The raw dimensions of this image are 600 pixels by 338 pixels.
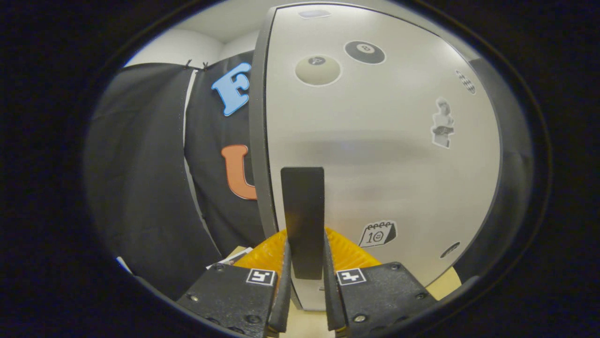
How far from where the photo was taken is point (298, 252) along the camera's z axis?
0.382 feet

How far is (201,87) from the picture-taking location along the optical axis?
0.674 metres

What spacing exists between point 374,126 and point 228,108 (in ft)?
2.696

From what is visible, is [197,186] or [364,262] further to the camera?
[197,186]

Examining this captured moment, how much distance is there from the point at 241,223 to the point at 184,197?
0.403 meters

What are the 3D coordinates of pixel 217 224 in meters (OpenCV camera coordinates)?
(-0.515, 0.360, 0.730)

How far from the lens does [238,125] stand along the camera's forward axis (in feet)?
2.273

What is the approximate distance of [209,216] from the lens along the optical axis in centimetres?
73.5

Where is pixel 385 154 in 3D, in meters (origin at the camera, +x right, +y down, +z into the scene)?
(0.086, -0.020, 0.143)

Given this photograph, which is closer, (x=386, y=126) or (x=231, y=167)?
(x=386, y=126)

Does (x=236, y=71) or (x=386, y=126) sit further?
(x=236, y=71)

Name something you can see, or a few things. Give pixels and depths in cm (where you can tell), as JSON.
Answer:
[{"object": "dark flat vertical handle", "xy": [302, 206]}, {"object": "small printed card", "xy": [233, 257], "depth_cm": 49.5}, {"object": "white shoe cabinet door", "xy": [375, 141], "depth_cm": 14.2}]

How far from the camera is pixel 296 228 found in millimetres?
114

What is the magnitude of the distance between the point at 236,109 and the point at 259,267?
837 mm

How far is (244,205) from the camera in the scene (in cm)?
67.5

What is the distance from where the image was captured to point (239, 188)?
66.8cm

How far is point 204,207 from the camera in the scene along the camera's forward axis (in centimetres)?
73.5

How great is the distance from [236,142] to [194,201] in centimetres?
49.7
